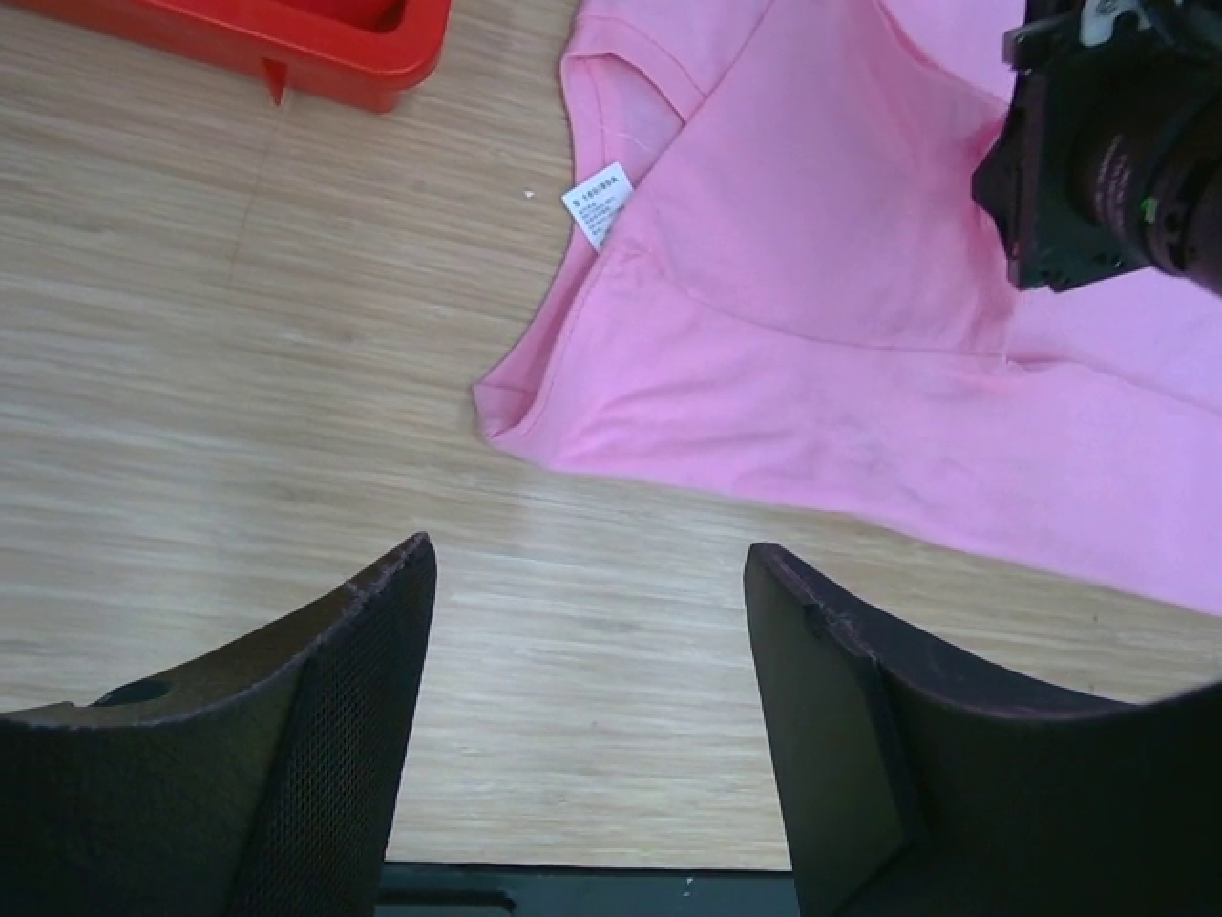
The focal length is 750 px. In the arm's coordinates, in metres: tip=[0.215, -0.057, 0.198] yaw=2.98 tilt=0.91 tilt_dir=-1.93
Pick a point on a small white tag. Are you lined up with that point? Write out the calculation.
Small white tag: pixel (596, 201)
Spot straight below the gripper: (491, 506)
Error right in the picture ≈ 0.045 m
Error up in the picture ≈ 0.136 m
Picture right, in the arm's axes = (cos(yaw), sin(yaw)) = (cos(2.98), sin(2.98)) = (-0.987, 0.161)
Picture up, in the arm's axes = (-sin(yaw), cos(yaw)) = (-0.161, -0.987)
Move = error right * picture right + error up * picture up = 0.045 * (-0.987, 0.161) + 0.136 * (-0.161, -0.987) = (-0.066, -0.127) m
Target = tip + move = (0.215, -0.057) + (-0.066, -0.127) = (0.149, -0.184) m
Length of the move = sqrt((-0.066)^2 + (-0.127)^2) = 0.143 m
Lined up (within 0.02 m)? 0.143 >= 0.02, so no
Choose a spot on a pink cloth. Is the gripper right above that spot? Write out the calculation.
Pink cloth: pixel (795, 325)
Spot straight below the gripper: (491, 506)
Error right in the picture ≈ 0.145 m
Error up in the picture ≈ 0.086 m
Picture right, in the arm's axes = (cos(yaw), sin(yaw)) = (cos(2.98), sin(2.98)) = (-0.987, 0.161)
Picture up, in the arm's axes = (-sin(yaw), cos(yaw)) = (-0.161, -0.987)
Move = error right * picture right + error up * picture up = 0.145 * (-0.987, 0.161) + 0.086 * (-0.161, -0.987) = (-0.157, -0.062) m
Target = tip + move = (0.215, -0.057) + (-0.157, -0.062) = (0.058, -0.119) m
Length of the move = sqrt((-0.157)^2 + (-0.062)^2) = 0.169 m
Lined up (within 0.02 m)? 0.169 >= 0.02, so no
